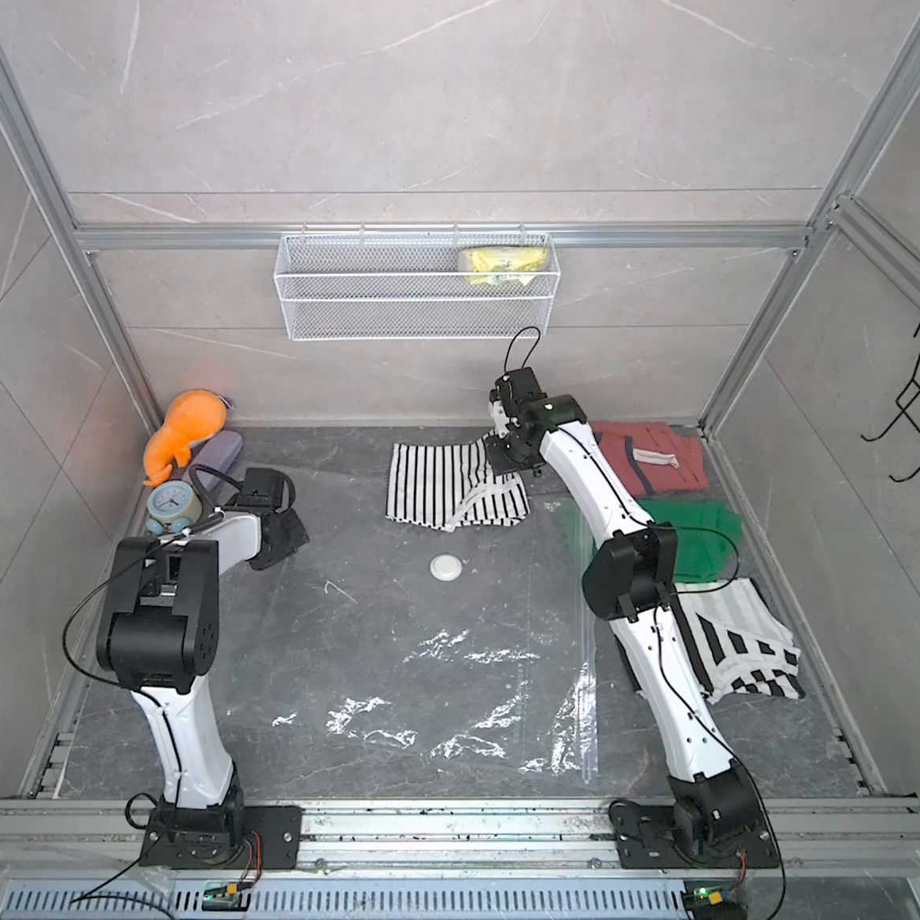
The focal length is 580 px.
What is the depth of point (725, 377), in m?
1.18
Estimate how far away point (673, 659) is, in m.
0.70
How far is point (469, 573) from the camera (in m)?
1.00
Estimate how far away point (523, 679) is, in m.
0.84
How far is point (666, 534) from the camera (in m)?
0.69
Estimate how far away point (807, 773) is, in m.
0.81
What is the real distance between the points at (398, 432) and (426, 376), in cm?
13.4
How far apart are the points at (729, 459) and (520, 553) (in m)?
0.56
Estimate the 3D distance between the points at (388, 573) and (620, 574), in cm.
42.6
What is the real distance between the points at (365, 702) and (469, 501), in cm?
39.4
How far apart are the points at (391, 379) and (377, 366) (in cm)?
4.1
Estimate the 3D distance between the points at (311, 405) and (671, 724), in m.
0.88
